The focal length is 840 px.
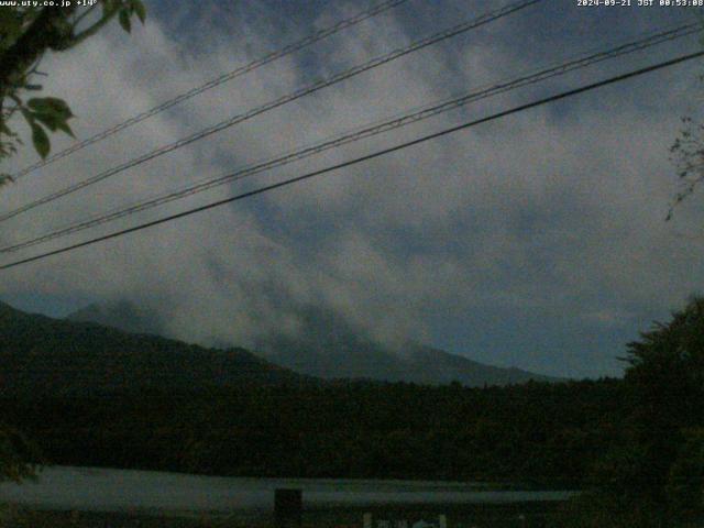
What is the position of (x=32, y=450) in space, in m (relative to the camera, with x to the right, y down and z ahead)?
(-2.00, 1.17, 5.29)

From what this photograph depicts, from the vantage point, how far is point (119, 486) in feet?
68.7

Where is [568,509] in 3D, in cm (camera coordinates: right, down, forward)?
(352, 400, 1374)

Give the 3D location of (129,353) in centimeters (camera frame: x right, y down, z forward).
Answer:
(-886, 357, 3356)

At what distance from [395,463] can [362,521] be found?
31.3 ft

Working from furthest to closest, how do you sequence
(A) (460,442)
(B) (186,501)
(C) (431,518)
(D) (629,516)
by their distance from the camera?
(A) (460,442) → (B) (186,501) → (D) (629,516) → (C) (431,518)

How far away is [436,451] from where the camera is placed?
813 inches

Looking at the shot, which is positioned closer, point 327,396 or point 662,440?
point 662,440

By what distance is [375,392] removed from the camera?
23.4m

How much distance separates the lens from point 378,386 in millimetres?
24047

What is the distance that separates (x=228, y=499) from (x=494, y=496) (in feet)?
17.7

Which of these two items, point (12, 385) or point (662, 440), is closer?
point (662, 440)

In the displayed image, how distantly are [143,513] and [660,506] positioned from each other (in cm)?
850

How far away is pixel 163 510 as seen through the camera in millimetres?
14758

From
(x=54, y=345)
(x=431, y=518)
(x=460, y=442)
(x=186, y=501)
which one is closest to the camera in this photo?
(x=431, y=518)

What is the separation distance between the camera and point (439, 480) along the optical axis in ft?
67.1

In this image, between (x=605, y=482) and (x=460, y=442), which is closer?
(x=605, y=482)

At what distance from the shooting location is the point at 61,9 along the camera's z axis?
9.53 feet

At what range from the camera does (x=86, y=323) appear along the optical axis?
123ft

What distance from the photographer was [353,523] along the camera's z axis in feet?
41.2

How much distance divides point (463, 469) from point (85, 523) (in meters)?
10.4

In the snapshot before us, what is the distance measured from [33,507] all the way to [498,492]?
9222 millimetres

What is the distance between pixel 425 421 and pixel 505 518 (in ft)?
31.2
